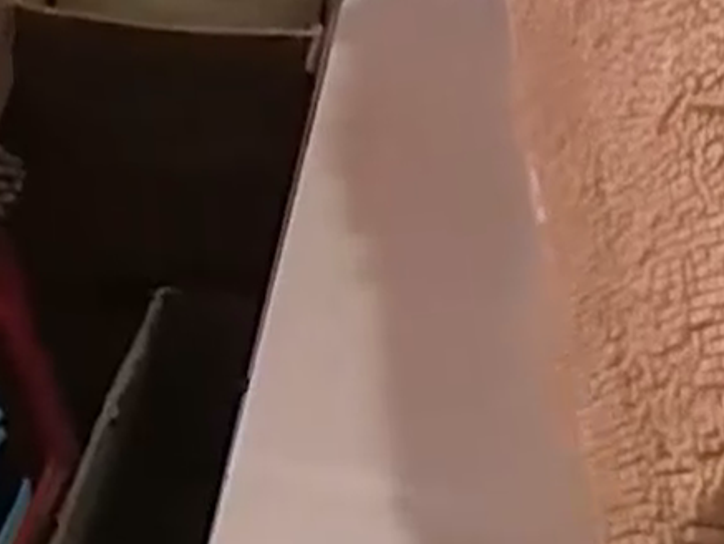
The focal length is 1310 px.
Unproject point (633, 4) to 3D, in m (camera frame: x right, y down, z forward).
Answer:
(0.103, -0.103, 0.534)

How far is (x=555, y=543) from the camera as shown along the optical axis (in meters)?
0.494

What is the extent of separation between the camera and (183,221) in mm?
1095

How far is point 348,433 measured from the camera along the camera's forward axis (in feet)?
1.939

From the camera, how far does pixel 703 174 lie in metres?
0.440

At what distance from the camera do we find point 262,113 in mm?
963

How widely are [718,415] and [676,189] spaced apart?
8.9 centimetres

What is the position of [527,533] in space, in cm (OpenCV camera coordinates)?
(6.1, 9.8, 50.5)

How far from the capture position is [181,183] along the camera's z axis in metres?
1.060

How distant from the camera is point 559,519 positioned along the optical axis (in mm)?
499

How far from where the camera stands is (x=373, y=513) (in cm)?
53.9

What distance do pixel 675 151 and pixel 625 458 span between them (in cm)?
10.6

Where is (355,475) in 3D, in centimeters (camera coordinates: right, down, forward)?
(-0.3, 8.7, 56.6)

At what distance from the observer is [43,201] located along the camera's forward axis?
1.131 meters

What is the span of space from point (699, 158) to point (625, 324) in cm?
7.3

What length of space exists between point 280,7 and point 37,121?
247 mm
